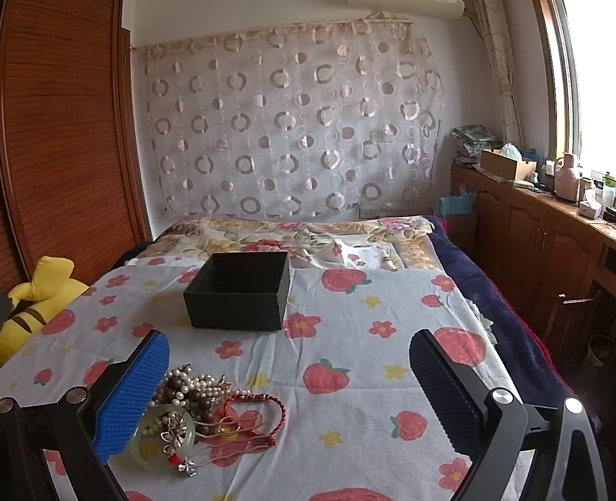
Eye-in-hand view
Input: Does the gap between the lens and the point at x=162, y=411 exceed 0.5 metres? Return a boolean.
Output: False
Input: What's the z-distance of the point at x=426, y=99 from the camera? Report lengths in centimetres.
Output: Around 187.2 centimetres.
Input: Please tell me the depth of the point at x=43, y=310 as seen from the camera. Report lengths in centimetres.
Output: Around 53.0 centimetres.
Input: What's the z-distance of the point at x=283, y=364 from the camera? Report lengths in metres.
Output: Around 0.317 metres.
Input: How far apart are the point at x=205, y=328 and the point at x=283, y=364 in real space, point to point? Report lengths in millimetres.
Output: Around 129 millimetres.
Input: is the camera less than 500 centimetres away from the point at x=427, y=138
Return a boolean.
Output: True
